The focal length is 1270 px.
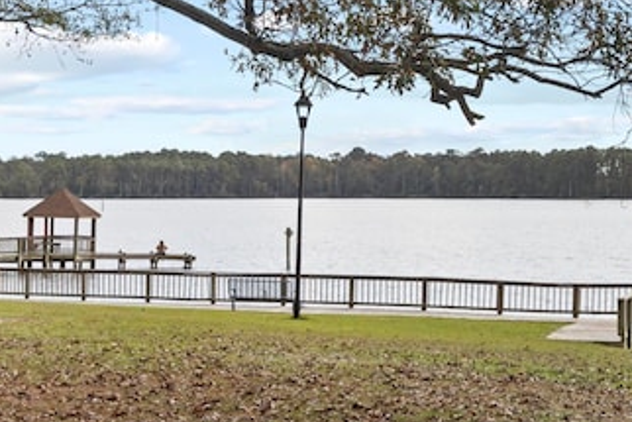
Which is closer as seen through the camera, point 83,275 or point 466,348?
point 466,348

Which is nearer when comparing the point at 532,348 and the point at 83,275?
the point at 532,348

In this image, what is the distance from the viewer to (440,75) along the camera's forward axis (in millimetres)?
11512

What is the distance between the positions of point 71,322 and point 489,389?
1161 cm

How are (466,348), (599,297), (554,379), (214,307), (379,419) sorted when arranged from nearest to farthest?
(379,419) < (554,379) < (466,348) < (214,307) < (599,297)

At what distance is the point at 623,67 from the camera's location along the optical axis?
12.4 m

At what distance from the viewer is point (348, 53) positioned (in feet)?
36.5

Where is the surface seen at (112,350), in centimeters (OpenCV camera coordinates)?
(-292, 200, 1833)

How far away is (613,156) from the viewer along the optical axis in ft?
43.3

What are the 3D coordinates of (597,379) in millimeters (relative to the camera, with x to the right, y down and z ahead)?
(3555, 2130, 15978)

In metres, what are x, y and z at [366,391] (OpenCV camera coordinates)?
(0.55, 1.98, 13.91)

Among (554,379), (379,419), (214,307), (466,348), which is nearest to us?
(379,419)

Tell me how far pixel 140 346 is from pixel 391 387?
5.87 m

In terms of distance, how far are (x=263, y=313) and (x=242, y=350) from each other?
1111cm

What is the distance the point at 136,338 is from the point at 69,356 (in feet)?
10.4

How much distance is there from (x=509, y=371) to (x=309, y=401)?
4.19 meters

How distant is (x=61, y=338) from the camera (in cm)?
2025

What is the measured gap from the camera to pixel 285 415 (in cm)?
1229

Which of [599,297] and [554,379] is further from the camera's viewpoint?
[599,297]

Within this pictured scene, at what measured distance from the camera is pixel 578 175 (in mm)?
62685

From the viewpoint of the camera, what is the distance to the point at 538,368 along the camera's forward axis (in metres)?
17.3

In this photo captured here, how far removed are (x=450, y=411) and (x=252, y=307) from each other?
23276 millimetres

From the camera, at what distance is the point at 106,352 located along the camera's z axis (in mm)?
18029
